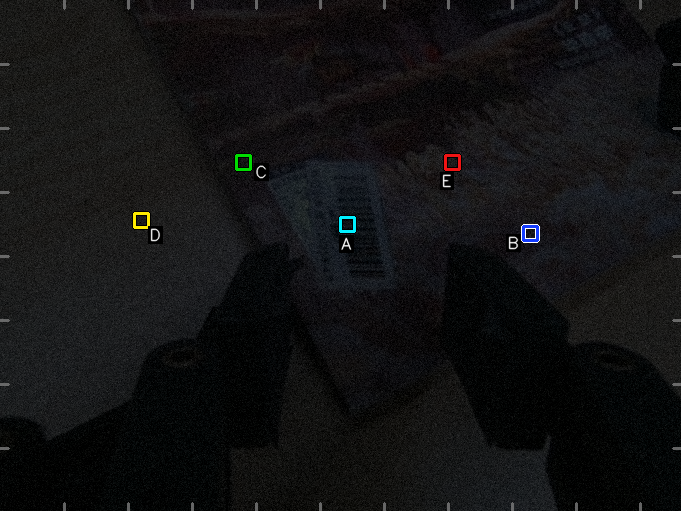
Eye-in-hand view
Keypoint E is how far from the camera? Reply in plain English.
In this image, the depth of keypoint E is roughly 5.2 inches.
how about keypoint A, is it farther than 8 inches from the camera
no
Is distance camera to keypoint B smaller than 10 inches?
yes
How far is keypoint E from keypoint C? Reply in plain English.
Straight-line distance, keypoint E to keypoint C: 2.3 inches.
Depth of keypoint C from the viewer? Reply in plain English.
Keypoint C sits 4.6 inches from the camera.
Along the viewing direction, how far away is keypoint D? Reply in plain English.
Keypoint D has a depth from the camera of 4.5 inches.
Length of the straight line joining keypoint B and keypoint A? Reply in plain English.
Between keypoint B and keypoint A, the distance is 2.1 inches.
